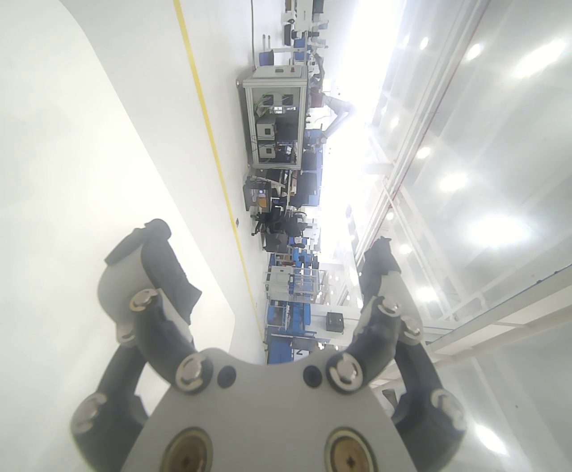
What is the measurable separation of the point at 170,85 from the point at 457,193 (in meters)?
5.104

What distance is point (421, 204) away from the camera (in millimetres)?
4888

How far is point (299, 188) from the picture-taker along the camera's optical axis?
3403 millimetres

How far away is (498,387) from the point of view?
11.754 feet

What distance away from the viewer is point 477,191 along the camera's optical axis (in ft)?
11.904

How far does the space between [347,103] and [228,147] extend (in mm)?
2073

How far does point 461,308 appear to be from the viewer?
4226 millimetres

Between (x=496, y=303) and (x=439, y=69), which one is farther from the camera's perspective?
(x=439, y=69)

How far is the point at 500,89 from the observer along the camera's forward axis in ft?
10.746

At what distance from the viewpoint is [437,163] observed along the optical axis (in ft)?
14.643

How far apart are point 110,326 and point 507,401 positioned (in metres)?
5.851

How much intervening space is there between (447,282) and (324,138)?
4.125 meters

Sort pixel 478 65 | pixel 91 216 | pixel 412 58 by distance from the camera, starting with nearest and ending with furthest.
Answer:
pixel 91 216
pixel 478 65
pixel 412 58

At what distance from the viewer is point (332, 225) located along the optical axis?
20.992 ft

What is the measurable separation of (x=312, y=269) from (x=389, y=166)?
11.977ft

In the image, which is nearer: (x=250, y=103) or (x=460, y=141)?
(x=250, y=103)

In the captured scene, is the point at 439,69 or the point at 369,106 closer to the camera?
the point at 439,69

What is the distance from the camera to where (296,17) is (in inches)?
140.52

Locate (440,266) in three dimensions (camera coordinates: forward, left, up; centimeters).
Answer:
(442.8, -367.8, -71.4)

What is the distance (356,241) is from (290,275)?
8.788 feet

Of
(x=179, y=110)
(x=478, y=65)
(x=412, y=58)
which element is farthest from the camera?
(x=412, y=58)

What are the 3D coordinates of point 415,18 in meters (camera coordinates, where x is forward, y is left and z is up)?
(4.434, -3.119, 4.799)

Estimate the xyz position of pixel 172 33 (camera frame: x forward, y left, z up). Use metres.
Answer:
(1.335, 0.689, 1.345)
